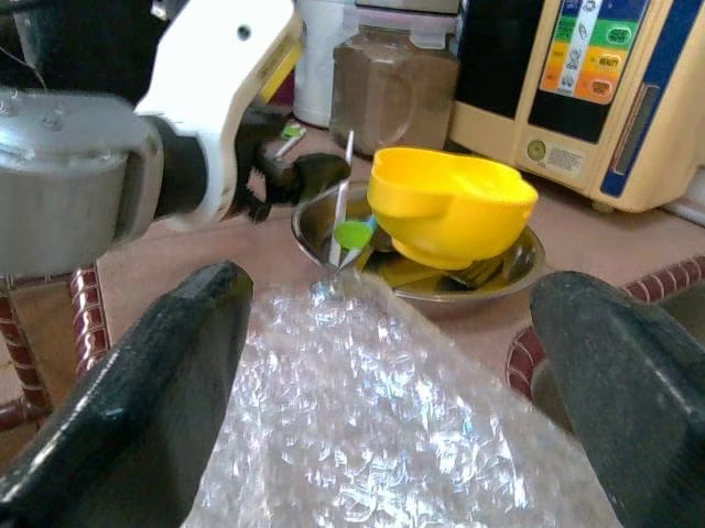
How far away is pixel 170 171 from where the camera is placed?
183mm

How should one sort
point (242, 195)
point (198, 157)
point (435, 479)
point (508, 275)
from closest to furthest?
1. point (435, 479)
2. point (198, 157)
3. point (242, 195)
4. point (508, 275)

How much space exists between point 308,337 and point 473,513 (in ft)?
0.293

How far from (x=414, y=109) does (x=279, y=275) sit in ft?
0.842

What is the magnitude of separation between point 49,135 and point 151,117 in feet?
0.178

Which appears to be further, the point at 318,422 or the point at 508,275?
the point at 508,275

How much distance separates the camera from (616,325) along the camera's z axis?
2.90 inches

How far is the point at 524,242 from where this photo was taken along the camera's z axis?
0.282 m

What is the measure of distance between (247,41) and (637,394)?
0.188 metres

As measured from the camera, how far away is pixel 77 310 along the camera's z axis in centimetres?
24.4

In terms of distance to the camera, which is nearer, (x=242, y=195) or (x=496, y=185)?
(x=242, y=195)

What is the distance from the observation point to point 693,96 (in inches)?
12.63

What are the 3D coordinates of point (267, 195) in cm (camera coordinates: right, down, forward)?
(-4.7, -3.4, 24.0)

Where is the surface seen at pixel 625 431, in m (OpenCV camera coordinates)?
(0.044, 0.028, 0.072)

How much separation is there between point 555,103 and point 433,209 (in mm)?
224

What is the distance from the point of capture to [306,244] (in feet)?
0.872

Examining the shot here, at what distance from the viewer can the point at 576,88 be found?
0.366 meters

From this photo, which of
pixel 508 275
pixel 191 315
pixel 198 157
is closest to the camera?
pixel 191 315

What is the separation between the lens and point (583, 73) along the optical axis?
358mm

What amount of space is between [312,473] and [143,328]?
0.295ft

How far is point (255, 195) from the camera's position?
9.34 inches

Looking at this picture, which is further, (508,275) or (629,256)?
(629,256)

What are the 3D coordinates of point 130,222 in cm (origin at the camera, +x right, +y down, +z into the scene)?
(-8.7, -1.4, 17.2)
